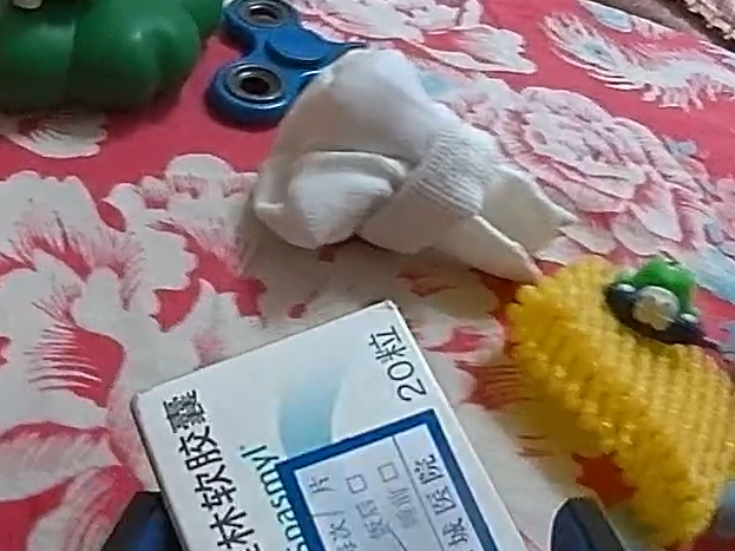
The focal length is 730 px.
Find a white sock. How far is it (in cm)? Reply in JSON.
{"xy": [382, 164], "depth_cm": 17.8}
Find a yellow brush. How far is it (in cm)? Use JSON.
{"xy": [618, 413], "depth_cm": 17.2}
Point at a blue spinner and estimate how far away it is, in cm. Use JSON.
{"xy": [263, 59], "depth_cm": 23.7}
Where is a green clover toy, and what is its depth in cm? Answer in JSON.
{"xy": [81, 30], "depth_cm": 19.4}
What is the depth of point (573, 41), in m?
0.33
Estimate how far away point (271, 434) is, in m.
0.11
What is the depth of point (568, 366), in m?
0.18
